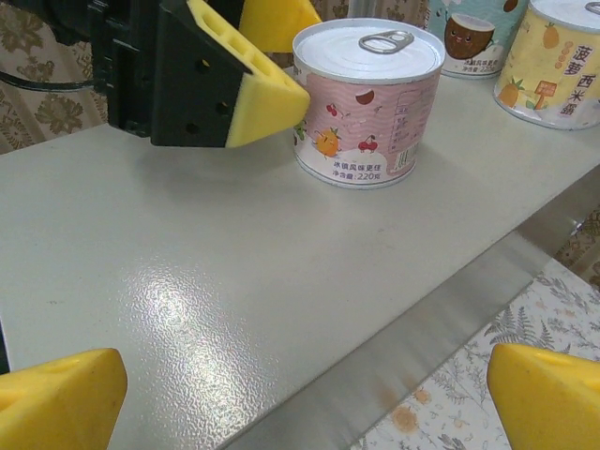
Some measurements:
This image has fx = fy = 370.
<question>Which of the pink-labelled can @ column 369, row 72 or the coconut can @ column 475, row 30 would a ball rolled straight from the camera at constant speed hit first, if aimed at each in turn?</question>
<answer>The pink-labelled can</answer>
<question>Which of the coconut can @ column 475, row 30 or the pink-labelled can @ column 369, row 72 would a ball rolled straight from the camera at constant speed hit first, if aimed at each in turn?</question>
<answer>The pink-labelled can</answer>
<question>Going left to right through the image, is the yellow can @ column 548, row 82 the first of the yellow can @ column 548, row 82 and the pink-labelled can @ column 369, row 72 you would count?</question>
<answer>No</answer>
<question>Viewing this image upside down (turned, not mirrored), which side of the pink-labelled can @ column 369, row 72 is the coconut can @ column 475, row 30 on, left or right?</question>
<answer>Left</answer>
